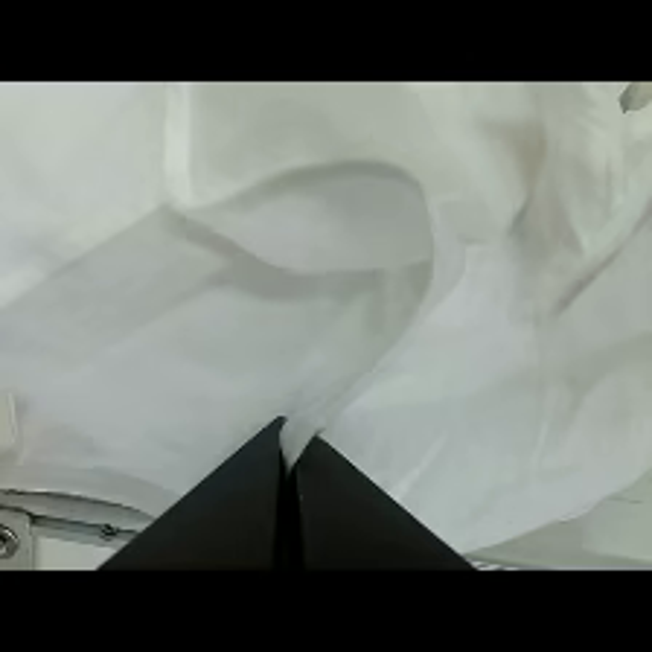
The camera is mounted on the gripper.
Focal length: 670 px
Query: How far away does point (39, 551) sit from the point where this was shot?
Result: 14.4 inches
